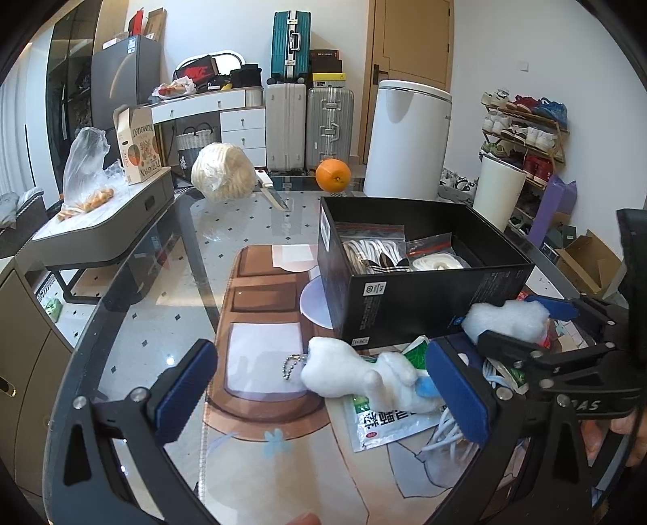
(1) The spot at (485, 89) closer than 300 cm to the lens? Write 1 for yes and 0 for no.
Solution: 1
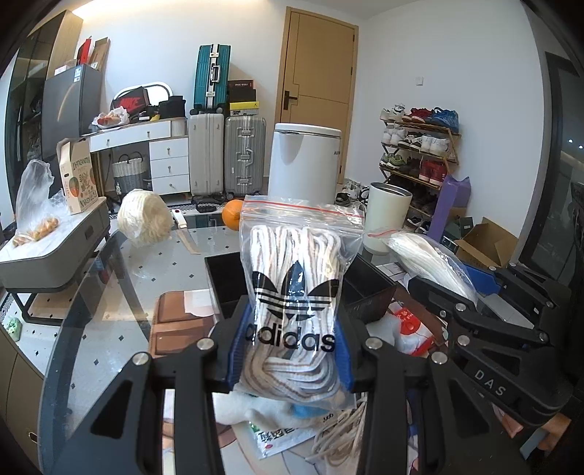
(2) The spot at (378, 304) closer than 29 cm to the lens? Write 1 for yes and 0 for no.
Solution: 1
